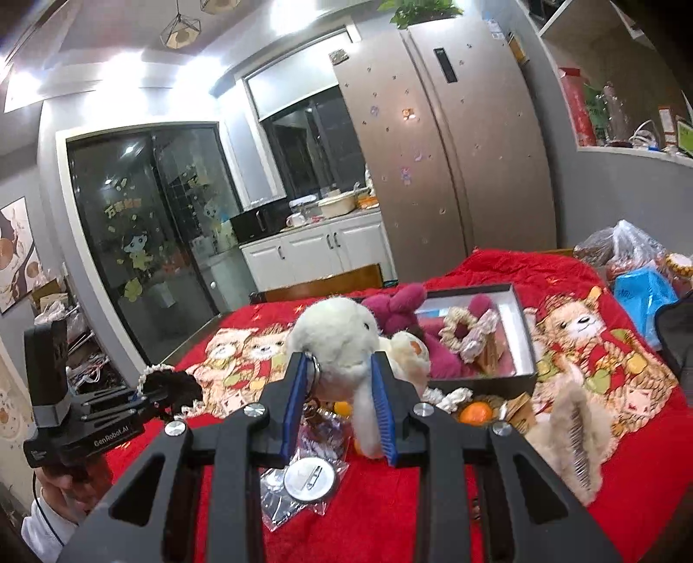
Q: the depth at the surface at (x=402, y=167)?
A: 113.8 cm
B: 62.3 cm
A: A: 113.8 cm
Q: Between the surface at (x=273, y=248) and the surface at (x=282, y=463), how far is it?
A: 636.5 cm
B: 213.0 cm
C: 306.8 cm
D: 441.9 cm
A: B: 213.0 cm
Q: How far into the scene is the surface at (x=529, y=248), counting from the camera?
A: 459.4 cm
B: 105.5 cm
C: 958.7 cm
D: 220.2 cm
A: B: 105.5 cm
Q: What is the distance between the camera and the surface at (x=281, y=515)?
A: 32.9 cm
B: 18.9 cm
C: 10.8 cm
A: B: 18.9 cm
